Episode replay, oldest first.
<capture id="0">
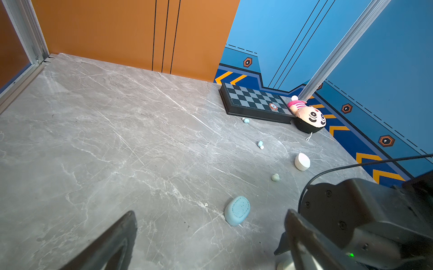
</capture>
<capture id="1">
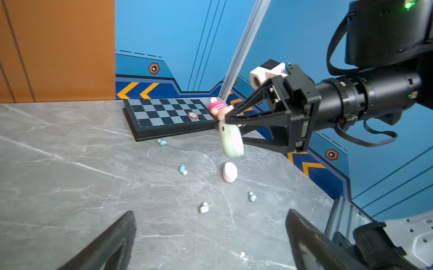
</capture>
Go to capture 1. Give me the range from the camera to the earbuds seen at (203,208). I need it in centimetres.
35.5 centimeters
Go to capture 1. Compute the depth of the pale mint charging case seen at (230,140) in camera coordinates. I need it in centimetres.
19.6 centimeters
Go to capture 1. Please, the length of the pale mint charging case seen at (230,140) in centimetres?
4.2 centimeters
